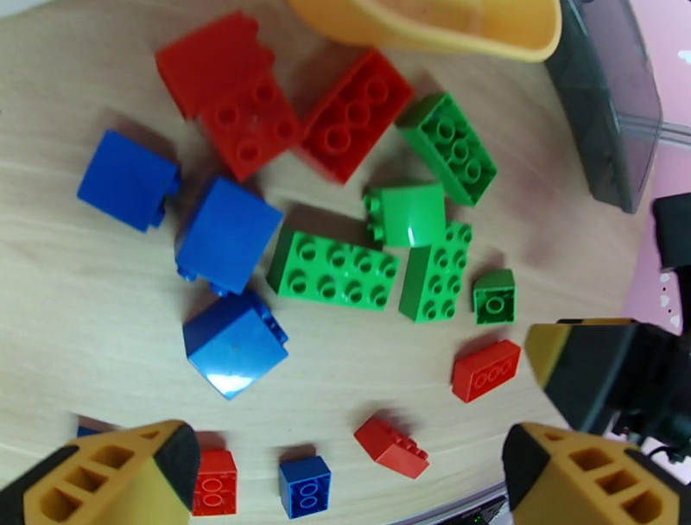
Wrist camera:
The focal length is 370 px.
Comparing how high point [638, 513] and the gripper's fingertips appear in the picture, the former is lower.
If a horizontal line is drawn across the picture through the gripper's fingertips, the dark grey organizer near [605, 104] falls above it.
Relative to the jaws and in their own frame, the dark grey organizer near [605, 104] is 0.207 meters right, 0.108 meters up and 0.189 meters forward.
